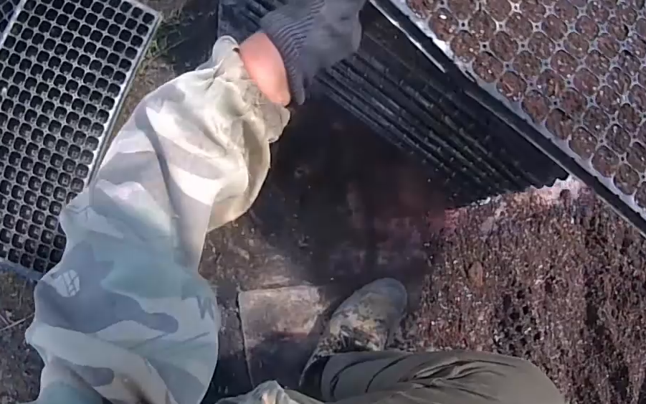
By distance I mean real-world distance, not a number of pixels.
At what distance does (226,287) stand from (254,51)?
0.51 metres

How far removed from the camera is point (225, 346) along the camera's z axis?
0.71 metres

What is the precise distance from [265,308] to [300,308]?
0.189 feet

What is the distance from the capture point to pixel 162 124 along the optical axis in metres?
0.27

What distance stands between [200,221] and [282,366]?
1.662ft

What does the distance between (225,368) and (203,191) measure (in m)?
0.54

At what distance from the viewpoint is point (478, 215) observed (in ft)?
2.48

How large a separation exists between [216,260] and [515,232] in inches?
21.00

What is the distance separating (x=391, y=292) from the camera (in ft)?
2.23

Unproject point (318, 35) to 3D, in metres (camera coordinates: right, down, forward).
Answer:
(-0.005, -0.119, 0.302)

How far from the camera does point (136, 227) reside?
0.26 metres

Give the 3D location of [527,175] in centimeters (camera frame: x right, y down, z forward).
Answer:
(26.2, -3.2, 52.4)

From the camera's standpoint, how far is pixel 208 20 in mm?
813

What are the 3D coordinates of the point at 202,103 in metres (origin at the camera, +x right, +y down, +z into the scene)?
(-0.075, -0.059, 0.260)

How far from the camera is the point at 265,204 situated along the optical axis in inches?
29.41

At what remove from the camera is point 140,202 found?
26.5cm

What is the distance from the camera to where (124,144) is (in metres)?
0.28
